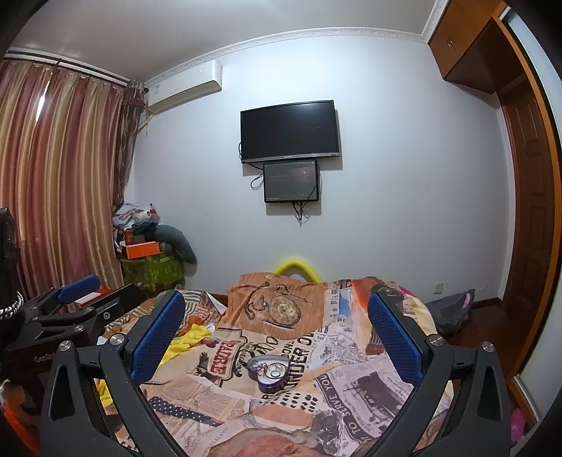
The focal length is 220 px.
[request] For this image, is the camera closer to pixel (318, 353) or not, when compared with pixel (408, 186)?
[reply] Yes
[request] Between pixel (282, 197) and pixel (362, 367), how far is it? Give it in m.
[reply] roughly 1.3 meters
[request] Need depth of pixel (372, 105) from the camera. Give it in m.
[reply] Roughly 1.3 meters from the viewpoint.
